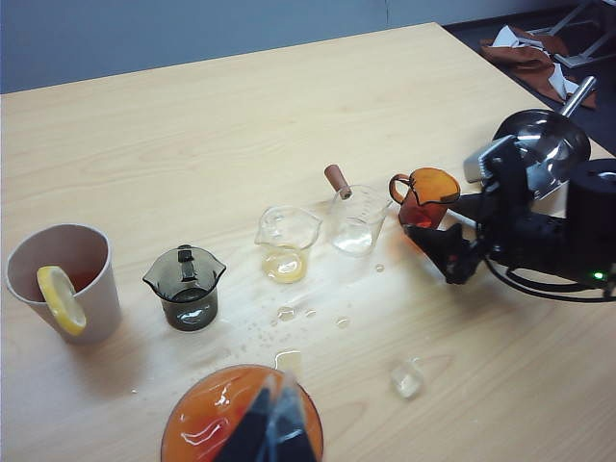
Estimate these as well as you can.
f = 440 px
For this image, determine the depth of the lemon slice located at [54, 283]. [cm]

29.7 centimeters

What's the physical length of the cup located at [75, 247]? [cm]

10.4 centimeters

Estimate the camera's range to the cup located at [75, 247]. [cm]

37.2 centimeters

